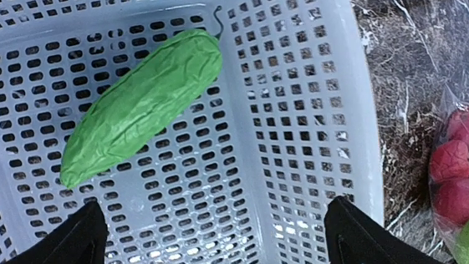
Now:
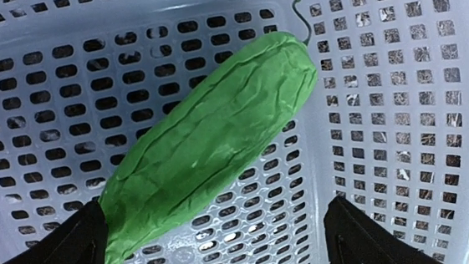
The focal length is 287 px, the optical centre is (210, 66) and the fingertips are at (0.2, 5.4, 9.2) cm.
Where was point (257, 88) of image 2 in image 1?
[171, 62]
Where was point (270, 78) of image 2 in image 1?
[181, 56]
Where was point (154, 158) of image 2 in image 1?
[103, 105]
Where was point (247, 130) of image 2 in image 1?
[163, 89]
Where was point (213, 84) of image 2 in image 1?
[145, 61]
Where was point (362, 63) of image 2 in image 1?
[263, 49]
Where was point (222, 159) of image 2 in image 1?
[146, 107]
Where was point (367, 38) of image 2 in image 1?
[265, 30]
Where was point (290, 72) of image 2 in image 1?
[196, 53]
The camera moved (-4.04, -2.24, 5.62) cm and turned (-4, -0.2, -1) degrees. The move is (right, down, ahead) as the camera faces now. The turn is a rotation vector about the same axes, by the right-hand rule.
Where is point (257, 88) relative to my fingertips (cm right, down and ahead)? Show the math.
In image 1: (171, 62)
Lens distortion: small
With the camera's turn undone = (171, 62) rotated by (4, 0.2, 1) degrees = (172, 41)
Disparity in x = 172 - 257 = -85 px
Pixels from centre = 172 - 210 = -38 px
Depth = (focal length * move right - pixels from centre * move ahead) / disparity = (287 * (-4.04) - (-38) * 5.62) / (-85) = (-1159.48 - (-213.56)) / (-85) = -945.92 / (-85) = 11.1 cm
Right of the camera = (x - centre x) * depth / focal length = (257 - 210) * 11.1 / 287 = 1.8 cm
Down from the camera = (y - centre y) * depth / focal length = (88 - 66) * 11.1 / 287 = 0.9 cm
From the fingertips = (right, down, depth) - fingertips = (1.8, 0.9, 11.1) - (0.2, 5.4, 9.2) = (1.6, -4.5, 1.9) cm
Would the fingertips close on that exact spot? no
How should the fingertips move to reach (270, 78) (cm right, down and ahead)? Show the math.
In image 1: (181, 56)
Lens distortion: small
With the camera's turn undone = (181, 56) rotated by (4, 0.2, 1) degrees = (182, 35)
Disparity in x = 182 - 270 = -88 px
Pixels from centre = 182 - 210 = -28 px
Depth = (focal length * move right - pixels from centre * move ahead) / disparity = (287 * (-4.04) - (-28) * 5.62) / (-88) = (-1159.48 - (-157.36)) / (-88) = -1002.12 / (-88) = 11.4 cm
Right of the camera = (x - centre x) * depth / focal length = (270 - 210) * 11.4 / 287 = 2.4 cm
Down from the camera = (y - centre y) * depth / focal length = (78 - 66) * 11.4 / 287 = 0.5 cm
From the fingertips = (right, down, depth) - fingertips = (2.4, 0.5, 11.4) - (0.2, 5.4, 9.2) = (2.2, -4.9, 2.2) cm
Would the fingertips close on that exact spot? no
